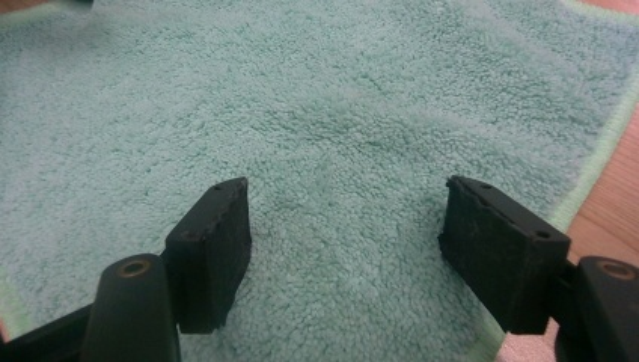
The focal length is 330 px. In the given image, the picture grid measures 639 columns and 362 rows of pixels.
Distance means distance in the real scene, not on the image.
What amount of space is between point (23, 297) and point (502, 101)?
162mm

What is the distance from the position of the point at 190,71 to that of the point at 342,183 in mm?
89

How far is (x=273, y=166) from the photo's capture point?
0.11 metres

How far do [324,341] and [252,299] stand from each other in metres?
0.02

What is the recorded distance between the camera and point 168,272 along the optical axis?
0.06 metres

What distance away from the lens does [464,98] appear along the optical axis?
0.12 meters

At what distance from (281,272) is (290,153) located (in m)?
0.04

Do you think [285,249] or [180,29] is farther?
[180,29]

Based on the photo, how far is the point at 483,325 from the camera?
8.0 cm

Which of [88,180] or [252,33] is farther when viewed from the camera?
[252,33]

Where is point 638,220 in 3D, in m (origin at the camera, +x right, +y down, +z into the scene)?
(0.105, 0.013, 0.108)

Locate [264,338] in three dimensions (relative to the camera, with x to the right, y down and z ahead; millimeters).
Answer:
(-14, 40, 82)

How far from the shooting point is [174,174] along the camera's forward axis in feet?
0.35

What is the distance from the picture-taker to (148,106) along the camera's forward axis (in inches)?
5.07

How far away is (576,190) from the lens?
0.346 ft

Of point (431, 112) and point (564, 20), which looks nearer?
point (431, 112)

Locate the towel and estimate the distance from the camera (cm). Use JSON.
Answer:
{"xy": [317, 119], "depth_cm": 11.7}

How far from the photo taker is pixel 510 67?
12.9 cm
